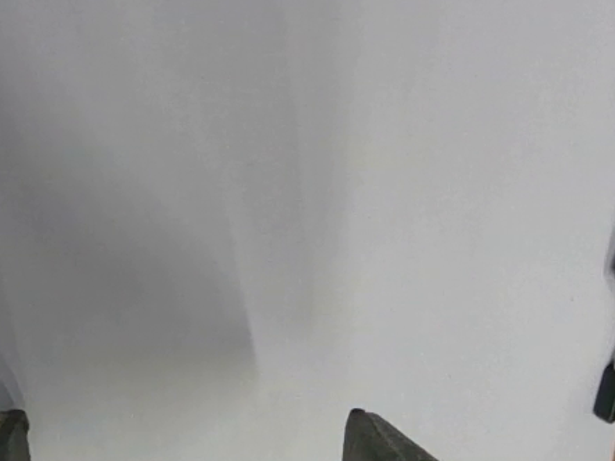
**Question:** depth check: point <555, 431> vs point <22, 453>, which is farther
(A) point <555, 431>
(B) point <22, 453>
**Answer:** (A) point <555, 431>

**Question:** Can you estimate how far point <35, 142> is from point <351, 299>?
(A) 3.0 cm
(B) 7.4 cm
(C) 4.7 cm
**Answer:** (B) 7.4 cm

**Question:** Given point <614, 306> and point <35, 142>, return the one farther from the camera.
(A) point <35, 142>
(B) point <614, 306>
**Answer:** (B) point <614, 306>

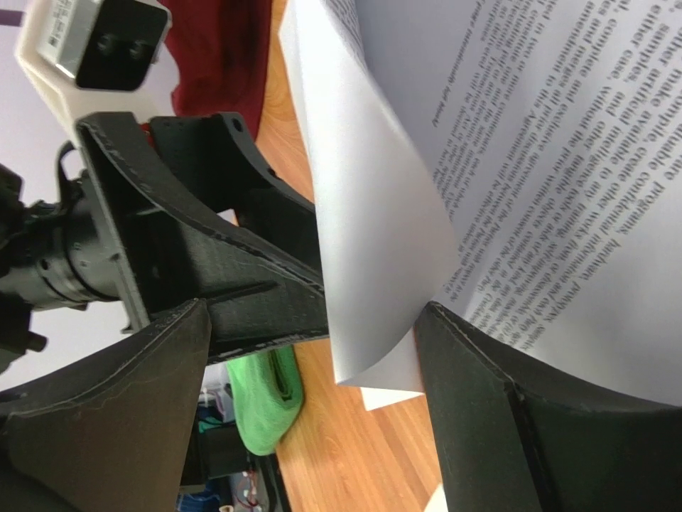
**Question:** depth check: point <30, 159> vs point <235, 50>, which is farther
(A) point <30, 159>
(B) point <235, 50>
**Answer:** (A) point <30, 159>

**Question:** Can you estimate how far point <435, 169> is from point <636, 84>?
(A) 4.1 cm
(B) 16.6 cm
(C) 8.2 cm
**Answer:** (C) 8.2 cm

**Question:** Given point <336, 353> and point <601, 72>, return the one farther from the camera.
(A) point <601, 72>
(B) point <336, 353>
**Answer:** (B) point <336, 353>

